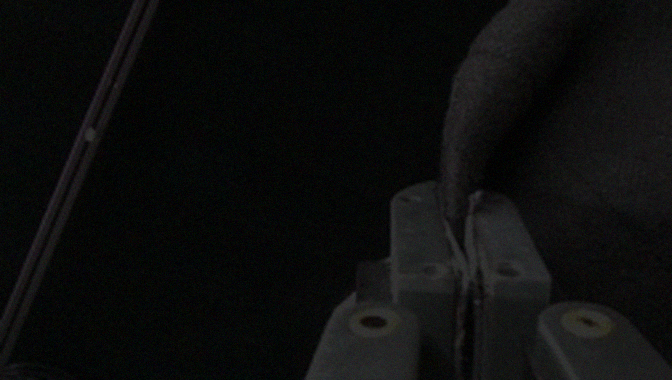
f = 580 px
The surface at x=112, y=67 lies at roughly 1.08 m from the camera.
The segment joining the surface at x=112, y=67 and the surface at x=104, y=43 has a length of 0.05 m.
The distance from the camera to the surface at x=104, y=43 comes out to 1.08 m.
